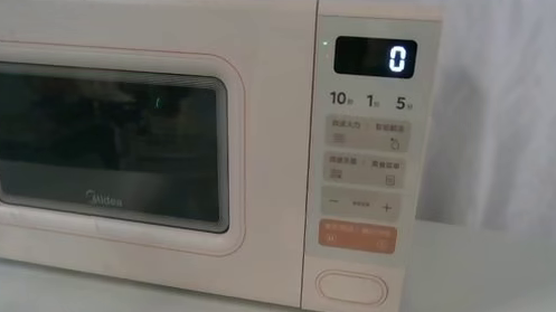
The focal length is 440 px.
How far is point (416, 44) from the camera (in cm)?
27.9
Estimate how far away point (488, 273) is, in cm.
46.8
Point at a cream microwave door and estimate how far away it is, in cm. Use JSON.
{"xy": [100, 145], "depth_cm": 35.8}
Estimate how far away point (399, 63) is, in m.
0.285
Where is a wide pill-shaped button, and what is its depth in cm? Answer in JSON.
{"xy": [352, 286], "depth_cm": 35.4}
